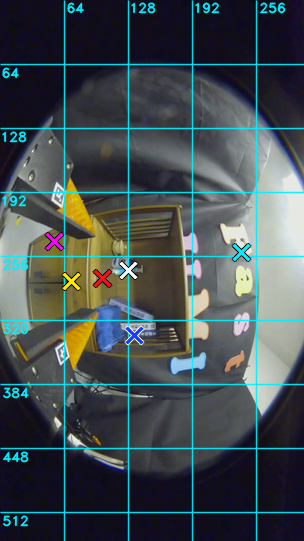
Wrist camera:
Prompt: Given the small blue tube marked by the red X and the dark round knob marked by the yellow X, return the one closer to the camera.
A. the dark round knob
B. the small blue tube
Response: A.

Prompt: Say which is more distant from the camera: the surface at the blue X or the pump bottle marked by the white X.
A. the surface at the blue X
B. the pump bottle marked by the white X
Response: B.

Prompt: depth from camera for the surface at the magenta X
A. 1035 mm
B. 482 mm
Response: B.

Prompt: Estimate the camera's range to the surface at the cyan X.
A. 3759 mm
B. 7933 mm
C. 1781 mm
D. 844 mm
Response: D.

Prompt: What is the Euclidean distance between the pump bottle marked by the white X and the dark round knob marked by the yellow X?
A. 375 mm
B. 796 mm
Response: A.

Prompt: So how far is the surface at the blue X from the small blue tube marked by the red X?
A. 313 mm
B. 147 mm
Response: A.

